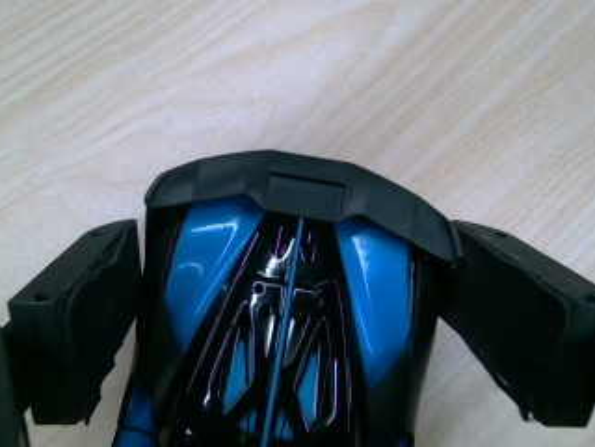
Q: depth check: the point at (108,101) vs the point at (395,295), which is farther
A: The point at (108,101).
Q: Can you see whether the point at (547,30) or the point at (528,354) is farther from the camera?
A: The point at (547,30).
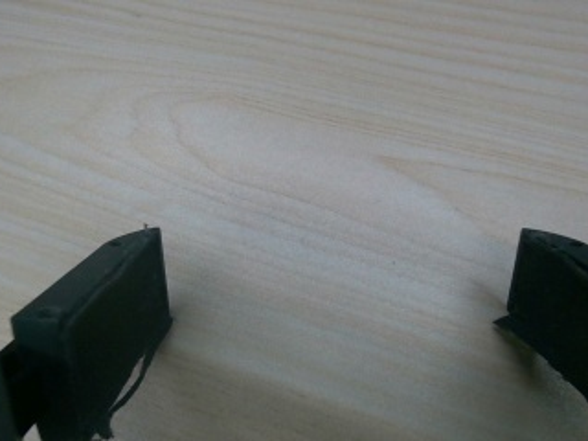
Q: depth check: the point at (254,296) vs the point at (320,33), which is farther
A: The point at (320,33).
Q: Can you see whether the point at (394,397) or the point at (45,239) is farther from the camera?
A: The point at (45,239).
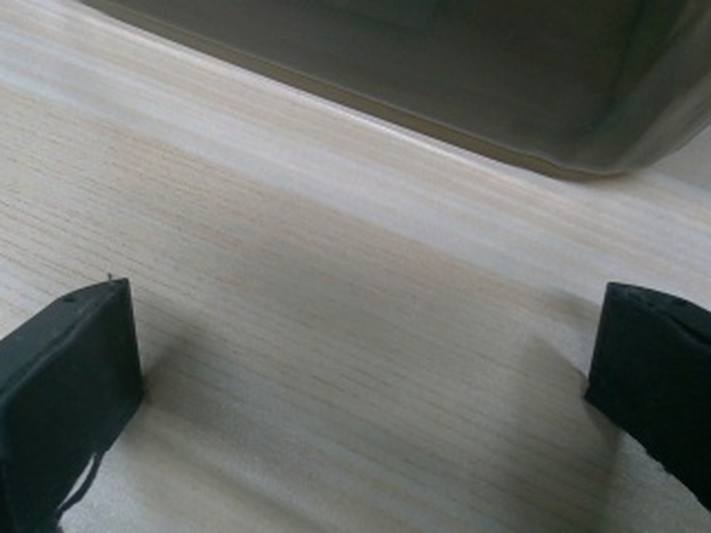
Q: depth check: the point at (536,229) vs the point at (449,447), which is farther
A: The point at (536,229).
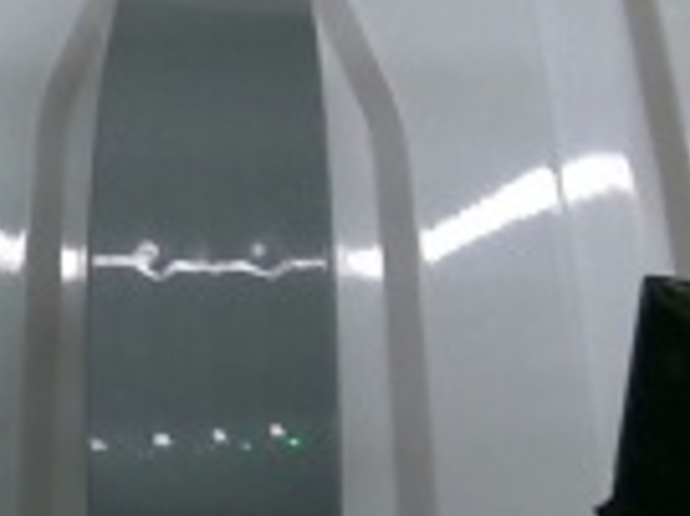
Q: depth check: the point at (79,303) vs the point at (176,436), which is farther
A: The point at (79,303).
